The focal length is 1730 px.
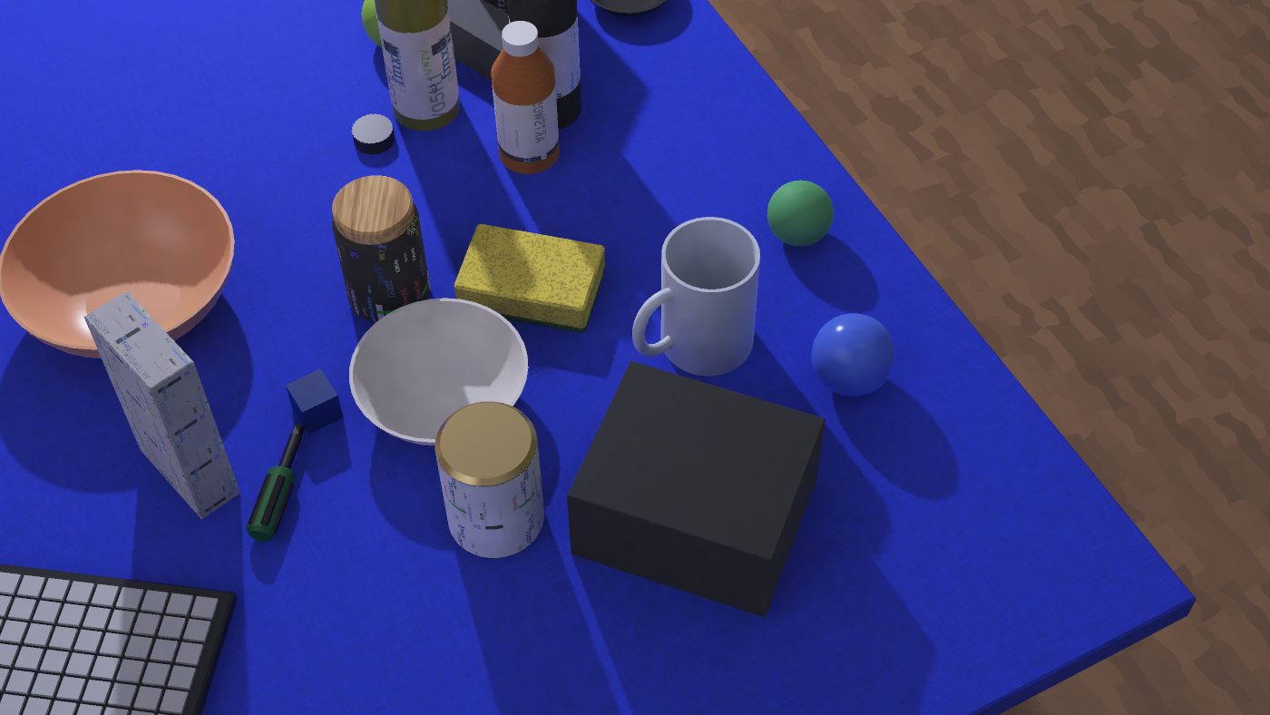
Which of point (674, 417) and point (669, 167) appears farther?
point (669, 167)

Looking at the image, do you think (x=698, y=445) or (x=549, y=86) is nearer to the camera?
(x=698, y=445)

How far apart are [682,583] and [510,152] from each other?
0.454 meters

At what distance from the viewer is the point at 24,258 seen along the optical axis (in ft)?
4.745

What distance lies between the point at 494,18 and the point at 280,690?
67.0 cm

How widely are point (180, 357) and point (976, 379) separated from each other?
63.1 cm

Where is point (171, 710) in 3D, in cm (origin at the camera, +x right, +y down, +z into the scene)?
(-32.8, 25.0, 122.5)

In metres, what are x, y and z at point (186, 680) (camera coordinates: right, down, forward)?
(-0.321, 0.232, 1.239)

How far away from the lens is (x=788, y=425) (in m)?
1.286

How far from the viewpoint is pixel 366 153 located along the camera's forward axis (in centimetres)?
156.9

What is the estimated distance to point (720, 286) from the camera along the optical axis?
143.9cm

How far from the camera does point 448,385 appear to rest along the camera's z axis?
1.410 metres

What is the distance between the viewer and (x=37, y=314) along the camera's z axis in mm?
1429

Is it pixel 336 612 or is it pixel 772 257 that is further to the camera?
pixel 772 257

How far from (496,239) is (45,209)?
0.381m

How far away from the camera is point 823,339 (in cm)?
137.1

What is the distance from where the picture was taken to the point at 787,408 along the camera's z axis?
129.4 cm
